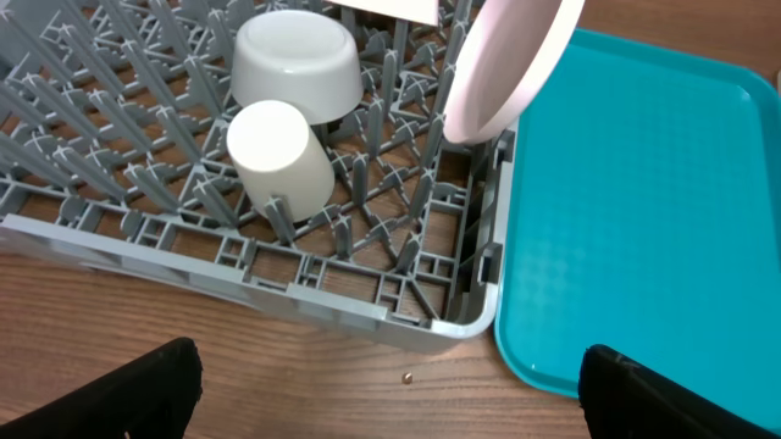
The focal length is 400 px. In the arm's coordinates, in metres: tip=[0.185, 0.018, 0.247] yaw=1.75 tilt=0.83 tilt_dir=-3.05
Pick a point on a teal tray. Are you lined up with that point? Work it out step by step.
Teal tray: at (643, 273)
Where the gripper would land if it went straight down: (359, 369)
Error right in the picture ≈ 0.273 m
Error up in the picture ≈ 0.090 m
Picture right, in the arm's axes = (cos(yaw), sin(yaw)) = (cos(1.75), sin(1.75)) = (-0.178, 0.984)
Picture up, in the arm's axes = (-sin(yaw), cos(yaw)) = (-0.984, -0.178)
Move = error right * picture right + error up * picture up = 0.273 * (-0.178, 0.984) + 0.090 * (-0.984, -0.178) = (-0.137, 0.253) m
New position = tip + move = (0.185, 0.018) + (-0.137, 0.253) = (0.048, 0.271) m
Length of the move = sqrt((-0.137)^2 + 0.253^2) = 0.288 m
Lined up (within 0.02 m)? 0.288 >= 0.02, so no
